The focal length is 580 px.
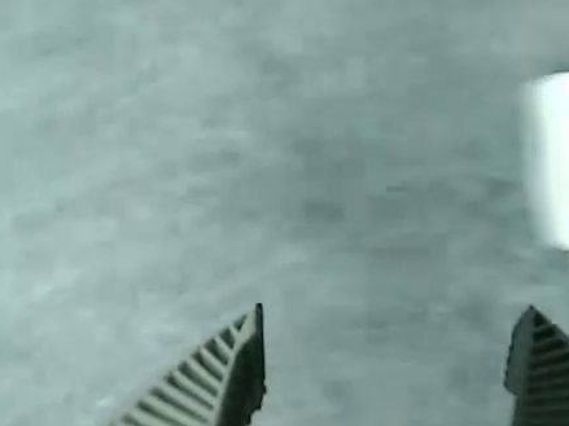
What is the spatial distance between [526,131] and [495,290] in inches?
1.97

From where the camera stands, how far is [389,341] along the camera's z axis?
0.176 meters

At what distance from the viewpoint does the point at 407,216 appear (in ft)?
0.582

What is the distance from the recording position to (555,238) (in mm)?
174

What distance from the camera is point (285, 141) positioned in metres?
0.181

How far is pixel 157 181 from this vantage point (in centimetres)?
18.2

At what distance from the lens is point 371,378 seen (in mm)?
176

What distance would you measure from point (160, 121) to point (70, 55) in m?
0.034

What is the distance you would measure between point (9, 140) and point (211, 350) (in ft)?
0.374

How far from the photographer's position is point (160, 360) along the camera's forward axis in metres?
0.180

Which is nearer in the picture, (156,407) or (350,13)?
(156,407)

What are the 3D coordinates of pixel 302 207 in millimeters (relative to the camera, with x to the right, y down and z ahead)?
(6, -2, 179)

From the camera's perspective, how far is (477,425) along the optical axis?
17.3cm

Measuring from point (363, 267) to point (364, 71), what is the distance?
0.198 feet

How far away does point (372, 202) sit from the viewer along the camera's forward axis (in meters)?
0.178

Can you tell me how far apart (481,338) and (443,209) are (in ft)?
0.135

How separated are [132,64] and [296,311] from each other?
0.091 meters

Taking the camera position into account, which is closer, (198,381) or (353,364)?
(198,381)

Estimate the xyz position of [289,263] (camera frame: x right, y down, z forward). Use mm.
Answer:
(2, 15, 179)

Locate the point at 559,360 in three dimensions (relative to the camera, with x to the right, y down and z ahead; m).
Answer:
(0.049, 0.026, 0.102)

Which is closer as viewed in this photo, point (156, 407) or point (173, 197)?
point (156, 407)
